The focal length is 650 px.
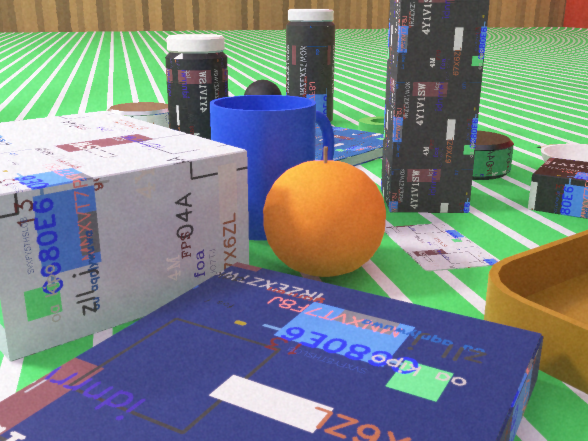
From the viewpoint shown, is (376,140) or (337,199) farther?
(376,140)

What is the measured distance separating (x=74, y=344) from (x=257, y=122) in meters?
0.20

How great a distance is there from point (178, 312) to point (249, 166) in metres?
0.17

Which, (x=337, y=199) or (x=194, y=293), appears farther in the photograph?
(x=337, y=199)

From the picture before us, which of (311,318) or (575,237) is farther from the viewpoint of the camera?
(575,237)

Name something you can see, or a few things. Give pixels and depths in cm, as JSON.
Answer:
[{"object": "jar", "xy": [311, 57], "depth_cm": 86.2}, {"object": "card", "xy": [439, 247], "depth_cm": 46.5}, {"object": "box", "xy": [93, 224], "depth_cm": 32.8}]

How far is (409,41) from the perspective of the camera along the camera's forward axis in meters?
0.50

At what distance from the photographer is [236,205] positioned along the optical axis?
38.6 centimetres

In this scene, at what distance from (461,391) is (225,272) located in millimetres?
155

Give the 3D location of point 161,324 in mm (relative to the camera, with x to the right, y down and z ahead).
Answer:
(-62, 49, 306)

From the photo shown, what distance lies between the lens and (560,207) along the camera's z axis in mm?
537

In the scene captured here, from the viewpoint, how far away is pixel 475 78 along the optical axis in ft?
1.66

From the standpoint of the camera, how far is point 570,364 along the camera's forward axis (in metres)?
0.30

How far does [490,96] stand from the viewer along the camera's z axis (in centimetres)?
118.0

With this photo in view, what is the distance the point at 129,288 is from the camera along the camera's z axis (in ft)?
1.15

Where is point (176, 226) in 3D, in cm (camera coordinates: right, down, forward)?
(-6.5, 0.3, 36.2)

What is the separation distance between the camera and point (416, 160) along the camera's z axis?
20.76 inches

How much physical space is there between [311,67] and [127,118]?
434mm
